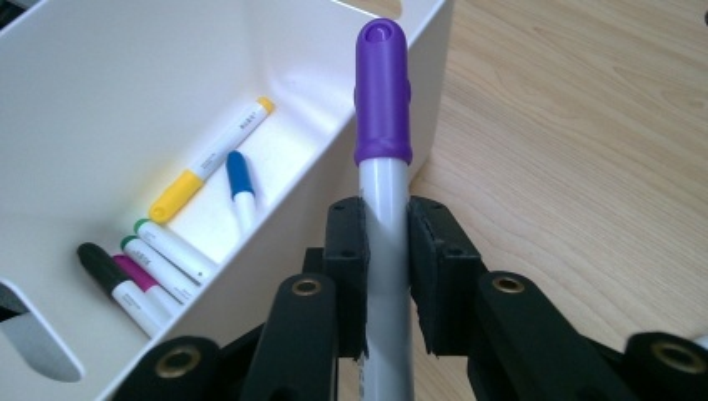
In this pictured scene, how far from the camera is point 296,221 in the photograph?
13.7 cm

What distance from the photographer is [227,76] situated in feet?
0.982

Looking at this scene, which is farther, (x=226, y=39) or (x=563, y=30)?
(x=563, y=30)

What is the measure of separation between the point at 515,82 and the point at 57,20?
0.316 metres

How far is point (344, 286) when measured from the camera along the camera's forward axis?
75 millimetres

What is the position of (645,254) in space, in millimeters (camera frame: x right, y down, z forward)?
(190, 35, 234)

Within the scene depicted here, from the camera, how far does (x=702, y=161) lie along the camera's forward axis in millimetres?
255

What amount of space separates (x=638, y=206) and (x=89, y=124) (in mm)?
370

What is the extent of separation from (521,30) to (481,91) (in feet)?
0.259

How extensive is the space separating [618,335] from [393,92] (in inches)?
8.46

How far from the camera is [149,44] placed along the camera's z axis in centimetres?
24.1

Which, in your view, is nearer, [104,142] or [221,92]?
[104,142]

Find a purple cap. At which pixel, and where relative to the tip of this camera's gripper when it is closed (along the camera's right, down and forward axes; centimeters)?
(384,92), offset (0.1, -3.9, -0.3)

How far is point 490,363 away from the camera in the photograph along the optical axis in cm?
6.8

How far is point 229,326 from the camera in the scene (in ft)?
0.428

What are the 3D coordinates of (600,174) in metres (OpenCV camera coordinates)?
(0.179, -0.019, 0.261)

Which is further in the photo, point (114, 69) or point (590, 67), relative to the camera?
point (590, 67)

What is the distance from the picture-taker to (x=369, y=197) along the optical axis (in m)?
0.104
